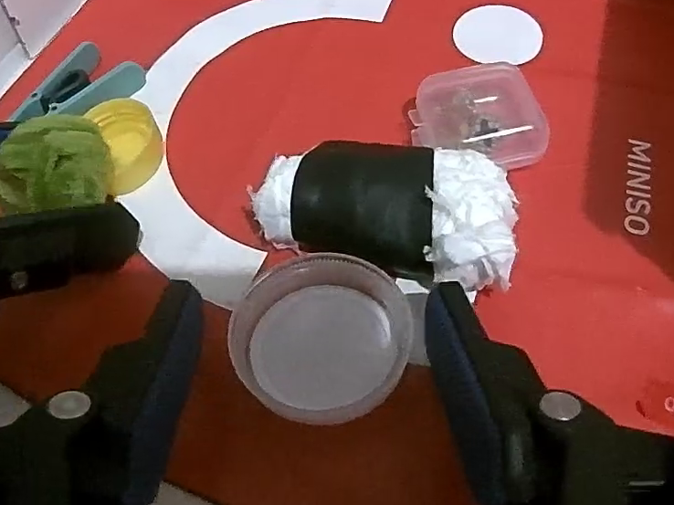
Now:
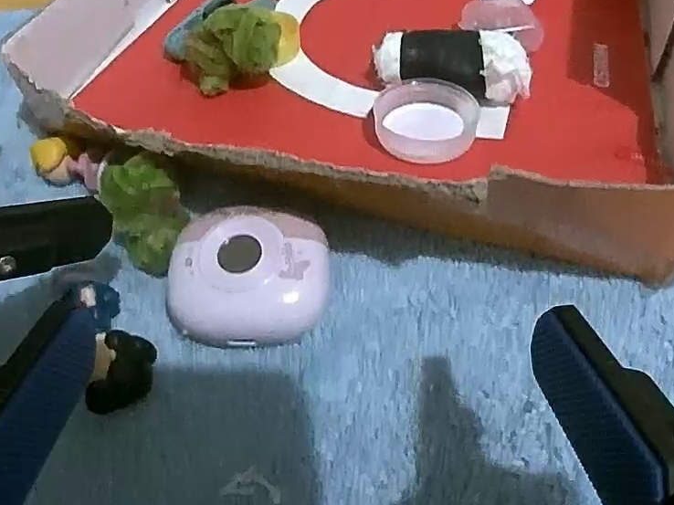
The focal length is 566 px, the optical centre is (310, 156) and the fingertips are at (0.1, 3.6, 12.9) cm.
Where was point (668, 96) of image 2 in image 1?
out of view
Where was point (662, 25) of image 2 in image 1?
out of view
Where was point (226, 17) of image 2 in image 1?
[19, 147]
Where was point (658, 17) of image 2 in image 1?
out of view
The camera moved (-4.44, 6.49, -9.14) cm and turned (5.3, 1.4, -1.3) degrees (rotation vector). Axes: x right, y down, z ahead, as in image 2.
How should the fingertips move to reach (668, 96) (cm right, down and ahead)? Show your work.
Match in image 1: out of view, so can't triangulate
Depth by eye: about 20.3 cm
Right of the camera: about 15.1 cm
Down from the camera: about -2.5 cm
From the fingertips = (right, down, depth) - fingertips = (15.1, -2.5, 20.3) - (0.1, 3.6, 12.9) = (15.0, -6.1, 7.4) cm
Would closing now pinch that exact spot? no
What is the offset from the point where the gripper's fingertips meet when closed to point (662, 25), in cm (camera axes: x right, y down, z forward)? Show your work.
Match in image 1: out of view, so can't triangulate
Depth by eye: about 22.3 cm
Right of the camera: about 16.5 cm
Down from the camera: about -6.2 cm
From the fingertips = (right, down, depth) - fingertips = (16.5, -6.2, 22.3) - (0.1, 3.6, 12.9) = (16.4, -9.8, 9.4) cm
Would closing now pinch that exact spot? no
